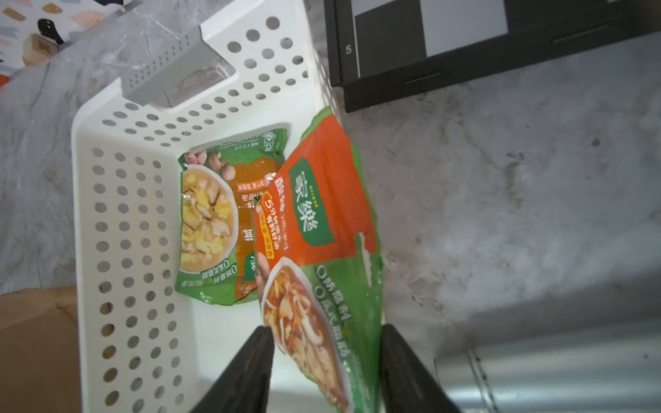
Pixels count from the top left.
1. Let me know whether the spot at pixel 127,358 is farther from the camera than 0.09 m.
yes
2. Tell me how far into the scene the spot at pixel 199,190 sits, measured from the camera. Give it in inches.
roughly 9.0 in
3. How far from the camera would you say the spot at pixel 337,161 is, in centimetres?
roughly 9.3 cm
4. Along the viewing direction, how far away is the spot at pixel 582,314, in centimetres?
roughly 13.4 cm
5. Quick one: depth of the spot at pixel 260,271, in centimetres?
roughly 16.4 cm
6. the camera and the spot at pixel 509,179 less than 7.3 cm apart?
no
